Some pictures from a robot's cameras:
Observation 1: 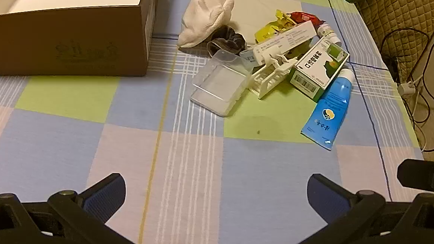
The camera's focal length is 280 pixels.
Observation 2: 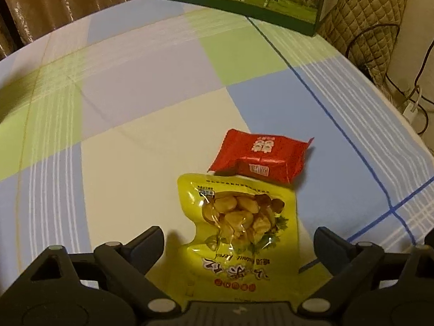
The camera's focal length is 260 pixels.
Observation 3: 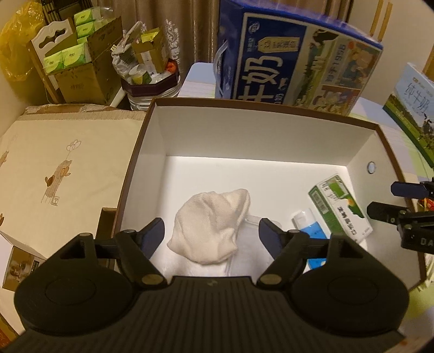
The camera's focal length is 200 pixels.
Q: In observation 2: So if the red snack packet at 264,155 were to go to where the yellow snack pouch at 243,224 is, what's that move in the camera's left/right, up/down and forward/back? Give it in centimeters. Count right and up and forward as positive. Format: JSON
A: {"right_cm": -1.4, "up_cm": -4.2, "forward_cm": -1.8}
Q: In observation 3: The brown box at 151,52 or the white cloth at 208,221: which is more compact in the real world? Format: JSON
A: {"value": "white cloth"}
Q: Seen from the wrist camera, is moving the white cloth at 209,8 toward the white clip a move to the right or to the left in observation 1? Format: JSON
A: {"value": "right"}
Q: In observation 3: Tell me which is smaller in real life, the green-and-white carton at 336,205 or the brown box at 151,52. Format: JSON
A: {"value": "green-and-white carton"}
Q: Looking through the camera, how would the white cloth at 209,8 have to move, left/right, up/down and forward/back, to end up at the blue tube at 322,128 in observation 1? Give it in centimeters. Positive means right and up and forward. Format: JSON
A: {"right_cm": 14.9, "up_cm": -17.2, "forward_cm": -4.1}
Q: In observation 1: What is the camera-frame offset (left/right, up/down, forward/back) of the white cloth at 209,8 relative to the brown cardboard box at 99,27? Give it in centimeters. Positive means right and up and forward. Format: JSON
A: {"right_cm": 12.7, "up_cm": 5.0, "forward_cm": 9.1}
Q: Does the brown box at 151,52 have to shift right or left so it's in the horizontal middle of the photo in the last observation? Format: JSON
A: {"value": "right"}
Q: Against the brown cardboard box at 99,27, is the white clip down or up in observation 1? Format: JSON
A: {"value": "down"}
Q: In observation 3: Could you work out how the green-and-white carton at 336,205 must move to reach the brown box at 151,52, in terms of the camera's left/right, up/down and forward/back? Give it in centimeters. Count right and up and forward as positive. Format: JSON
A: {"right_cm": -45.7, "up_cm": 58.4, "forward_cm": 50.8}
